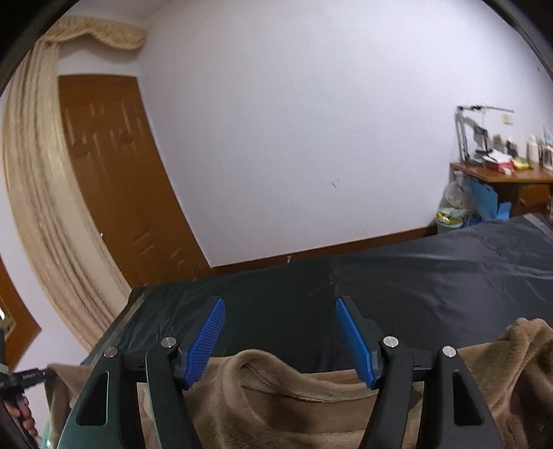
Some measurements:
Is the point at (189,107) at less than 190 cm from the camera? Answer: yes
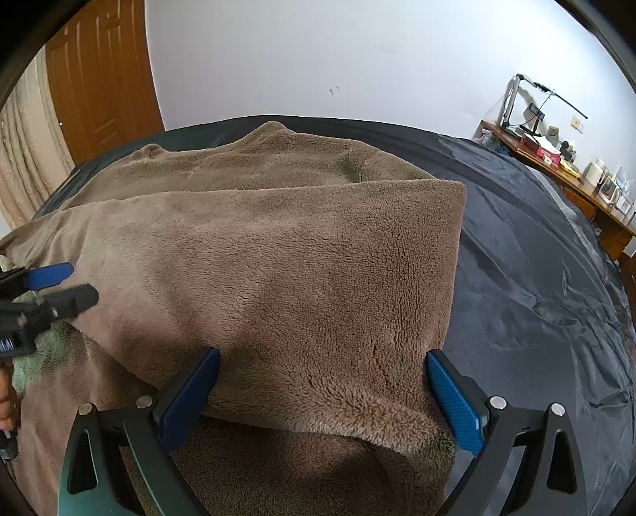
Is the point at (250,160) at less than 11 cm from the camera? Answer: no
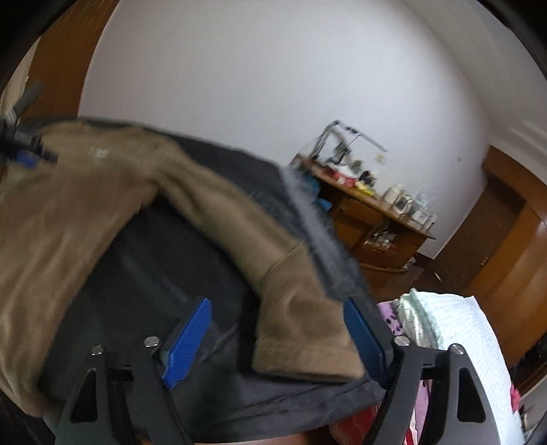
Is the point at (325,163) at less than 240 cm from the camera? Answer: yes
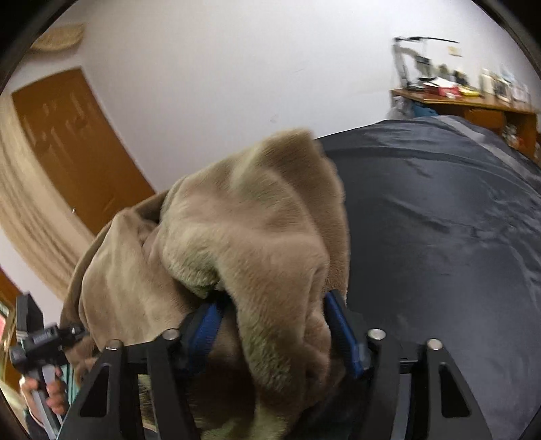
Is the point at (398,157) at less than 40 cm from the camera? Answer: yes
